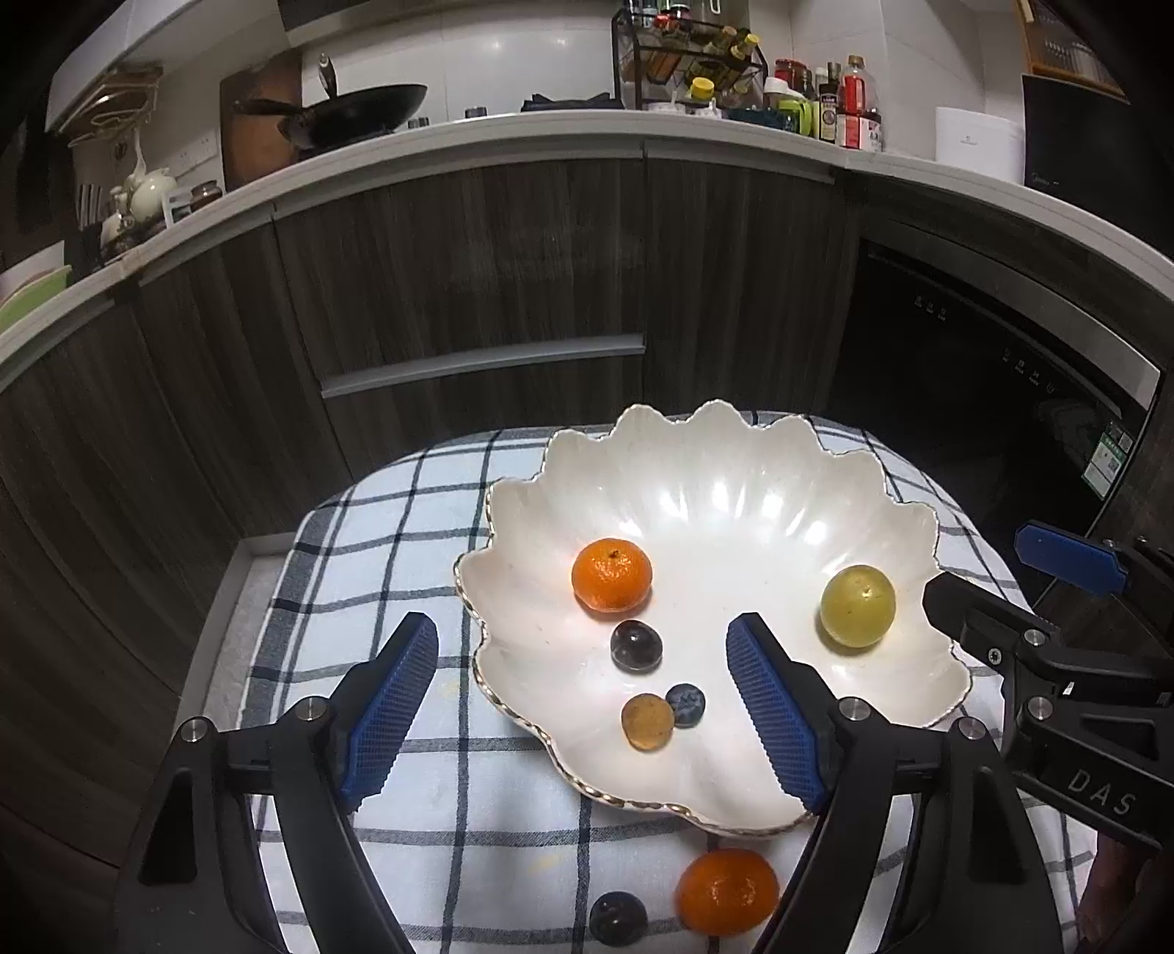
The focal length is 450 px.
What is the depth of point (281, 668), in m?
0.23
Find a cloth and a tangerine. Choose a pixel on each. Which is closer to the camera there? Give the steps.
Cloth: pixel (486, 856), depth ≈ 16.2 cm
Tangerine: pixel (613, 571), depth ≈ 24.7 cm
Compare the depths: 16.2 < 24.7
Closer: cloth
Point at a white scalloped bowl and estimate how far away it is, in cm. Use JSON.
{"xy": [743, 518], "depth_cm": 31.2}
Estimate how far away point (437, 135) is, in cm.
45.0
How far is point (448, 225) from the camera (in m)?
0.57
